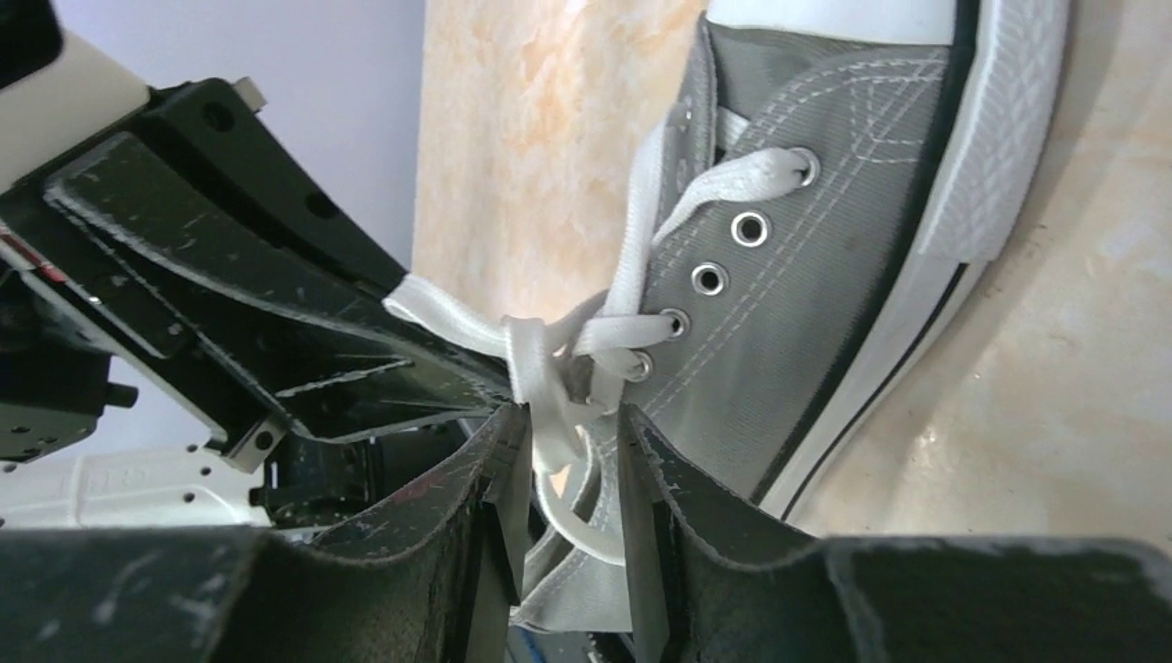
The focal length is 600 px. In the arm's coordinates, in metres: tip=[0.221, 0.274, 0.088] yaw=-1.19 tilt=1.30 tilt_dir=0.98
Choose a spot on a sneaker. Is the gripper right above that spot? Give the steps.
Sneaker: pixel (836, 162)
Going straight down, the gripper lands at: (681, 414)
Gap right in the image ≈ 0.051 m
Gap up in the image ≈ 0.055 m
Image right, in the arm's axes = (cos(yaw), sin(yaw)) = (cos(-1.19), sin(-1.19)) = (0.372, -0.928)
Image up, in the arm's axes = (-sin(yaw), cos(yaw)) = (0.928, 0.372)
Move = gap right * image right + gap up * image up = 0.051 * (0.372, -0.928) + 0.055 * (0.928, 0.372) = (0.070, -0.027) m
Target = tip + move = (0.221, 0.274) + (0.070, -0.027) = (0.291, 0.247) m
Length of the move = sqrt(0.070^2 + (-0.027)^2) = 0.075 m
Lined up (within 0.02 m)? 0.075 >= 0.02, so no
